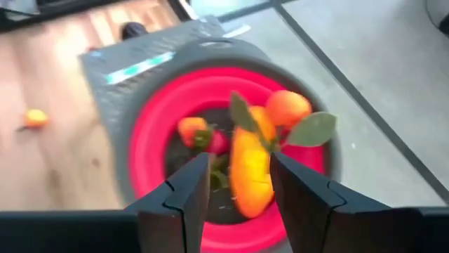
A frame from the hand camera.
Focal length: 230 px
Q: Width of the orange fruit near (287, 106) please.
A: The estimated width of the orange fruit near (287, 106) is 3.7 cm.
